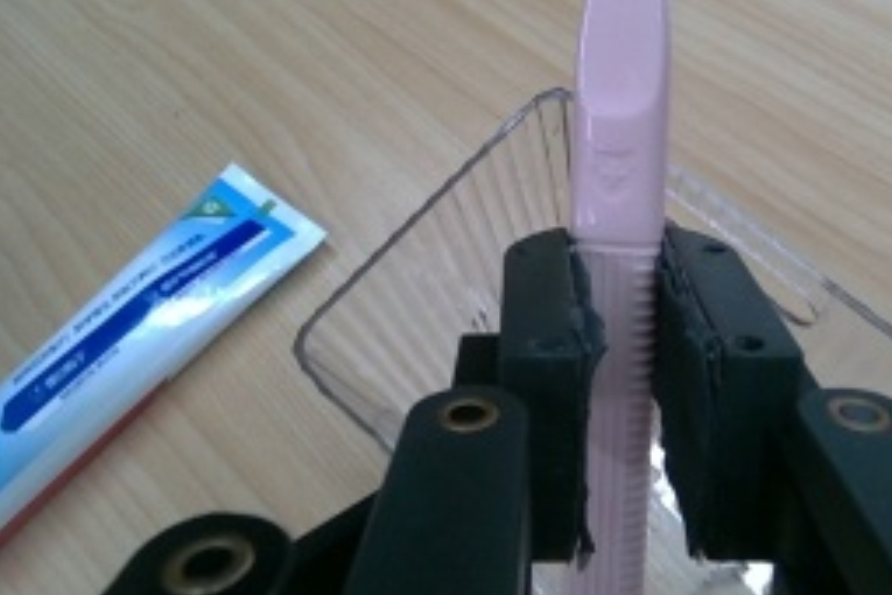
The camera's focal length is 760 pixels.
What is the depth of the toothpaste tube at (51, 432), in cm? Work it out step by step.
Actual size: about 3.6 cm
Edges: (6, 383), (80, 463)
Apparent size = sqrt((80 - 6)^2 + (463 - 383)^2) = 109 px
Depth = focal length * actual size / apparent size = 760 * 3.6 / 109 = 25.1 cm
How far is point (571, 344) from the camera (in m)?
0.077
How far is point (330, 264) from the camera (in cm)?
30.2
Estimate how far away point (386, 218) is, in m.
0.309
